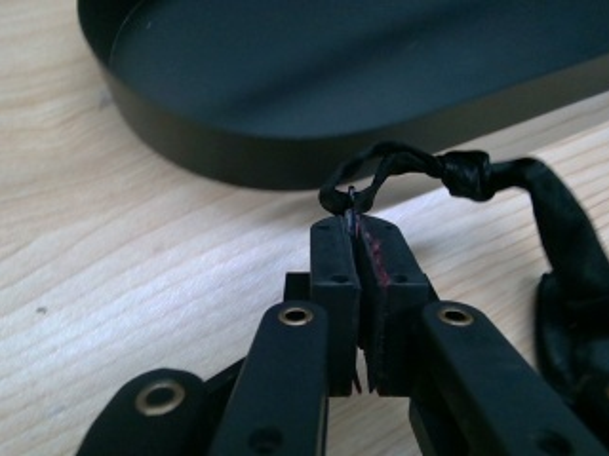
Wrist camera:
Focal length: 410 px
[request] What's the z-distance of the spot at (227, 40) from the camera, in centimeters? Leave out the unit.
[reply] 18.7
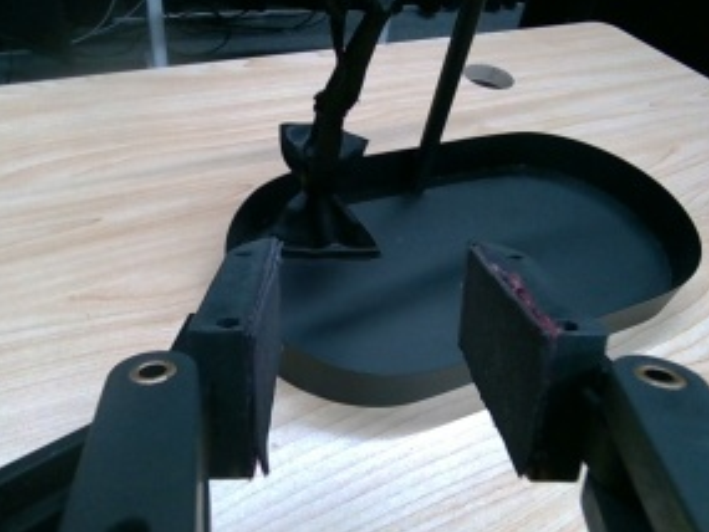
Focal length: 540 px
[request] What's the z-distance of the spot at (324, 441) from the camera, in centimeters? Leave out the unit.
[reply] 24.5
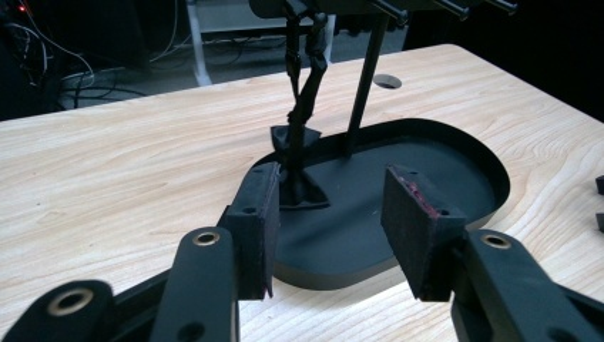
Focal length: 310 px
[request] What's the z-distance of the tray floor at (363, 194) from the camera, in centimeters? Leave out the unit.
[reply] 33.3
